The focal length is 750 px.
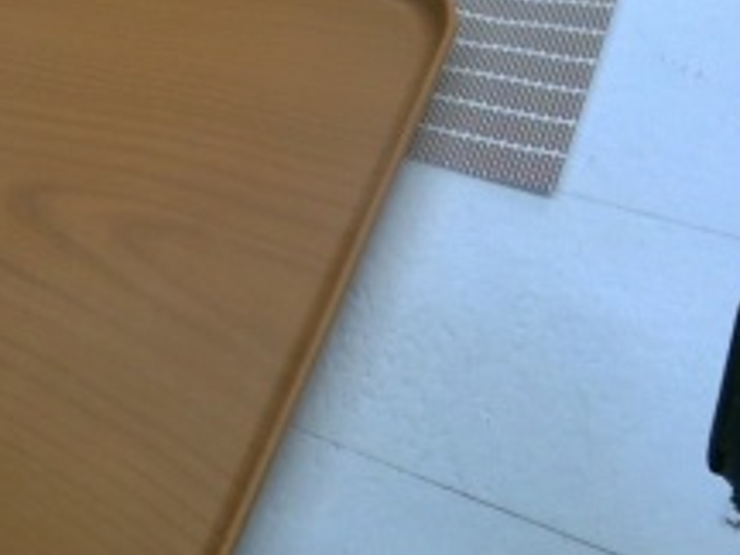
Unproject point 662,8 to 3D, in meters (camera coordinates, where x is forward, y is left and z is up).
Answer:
(0.256, -0.094, 0.088)

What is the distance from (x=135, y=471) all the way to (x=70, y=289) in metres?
0.059

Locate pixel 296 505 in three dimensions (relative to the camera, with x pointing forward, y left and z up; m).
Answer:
(0.180, 0.018, -0.055)

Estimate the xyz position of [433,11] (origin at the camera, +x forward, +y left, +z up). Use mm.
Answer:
(247, -20, 87)

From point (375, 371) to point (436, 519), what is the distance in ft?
0.130

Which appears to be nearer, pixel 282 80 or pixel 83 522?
pixel 83 522

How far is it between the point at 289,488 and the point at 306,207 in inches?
3.17

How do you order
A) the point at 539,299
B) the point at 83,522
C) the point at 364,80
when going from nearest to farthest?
the point at 83,522
the point at 539,299
the point at 364,80

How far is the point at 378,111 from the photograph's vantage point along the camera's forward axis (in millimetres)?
234

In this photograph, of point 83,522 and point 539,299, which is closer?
point 83,522

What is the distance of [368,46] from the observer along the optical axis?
24.6cm

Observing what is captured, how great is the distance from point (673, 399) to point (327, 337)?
0.086 m

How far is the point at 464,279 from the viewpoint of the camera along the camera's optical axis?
209 mm

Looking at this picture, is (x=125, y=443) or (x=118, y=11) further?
(x=118, y=11)

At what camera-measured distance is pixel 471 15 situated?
25.6cm

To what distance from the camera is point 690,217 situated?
0.219 m

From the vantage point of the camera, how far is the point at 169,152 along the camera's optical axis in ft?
0.749

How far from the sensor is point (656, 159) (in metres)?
0.228

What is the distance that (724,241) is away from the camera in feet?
0.704

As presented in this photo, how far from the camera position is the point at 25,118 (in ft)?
0.778

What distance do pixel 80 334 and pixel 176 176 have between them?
57 mm

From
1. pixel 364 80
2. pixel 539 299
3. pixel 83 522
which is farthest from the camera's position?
pixel 364 80

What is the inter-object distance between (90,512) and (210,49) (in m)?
0.154
